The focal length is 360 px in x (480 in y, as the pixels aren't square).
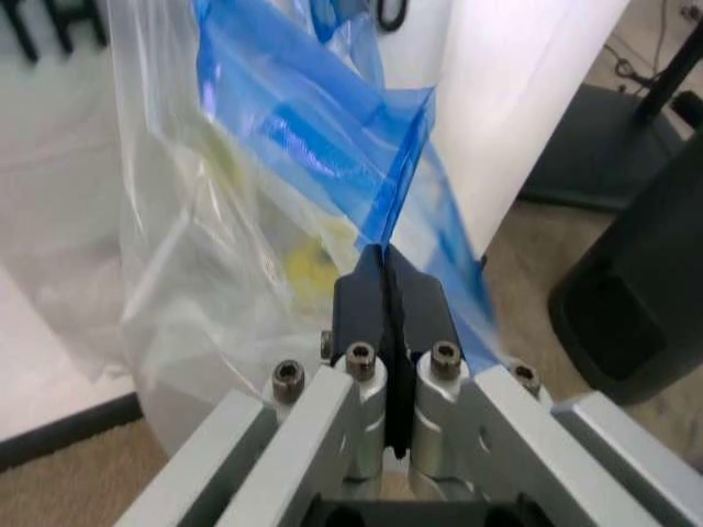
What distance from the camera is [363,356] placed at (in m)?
0.091

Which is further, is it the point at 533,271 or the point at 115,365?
the point at 533,271

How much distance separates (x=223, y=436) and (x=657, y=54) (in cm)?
204.4

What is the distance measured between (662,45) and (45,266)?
2110 millimetres

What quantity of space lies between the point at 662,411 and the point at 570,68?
55.7 centimetres

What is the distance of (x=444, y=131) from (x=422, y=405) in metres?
0.383

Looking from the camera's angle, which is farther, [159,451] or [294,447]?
[159,451]

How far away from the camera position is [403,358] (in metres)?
0.094

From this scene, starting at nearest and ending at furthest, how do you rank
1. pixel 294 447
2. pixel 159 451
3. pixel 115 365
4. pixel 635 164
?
pixel 294 447 → pixel 115 365 → pixel 159 451 → pixel 635 164

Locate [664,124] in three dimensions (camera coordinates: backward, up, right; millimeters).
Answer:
(-1087, 324, 961)

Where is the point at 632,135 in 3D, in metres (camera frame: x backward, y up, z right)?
(-1.026, 0.282, 0.816)

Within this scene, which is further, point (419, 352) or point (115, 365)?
point (115, 365)

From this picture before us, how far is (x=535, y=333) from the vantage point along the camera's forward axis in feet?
2.390

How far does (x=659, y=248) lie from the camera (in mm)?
546

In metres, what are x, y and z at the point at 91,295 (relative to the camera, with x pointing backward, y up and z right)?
(-0.292, -0.019, -0.215)

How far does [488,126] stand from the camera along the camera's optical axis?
1.536 feet

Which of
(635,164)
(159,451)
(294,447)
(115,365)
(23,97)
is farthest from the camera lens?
(635,164)

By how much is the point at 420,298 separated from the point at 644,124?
52.36 inches

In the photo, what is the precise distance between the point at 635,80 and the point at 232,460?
73.22 inches

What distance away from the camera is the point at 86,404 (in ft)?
1.465

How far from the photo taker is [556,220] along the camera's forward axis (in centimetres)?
90.2

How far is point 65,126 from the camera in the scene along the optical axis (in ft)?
0.705

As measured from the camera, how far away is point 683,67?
102.1cm
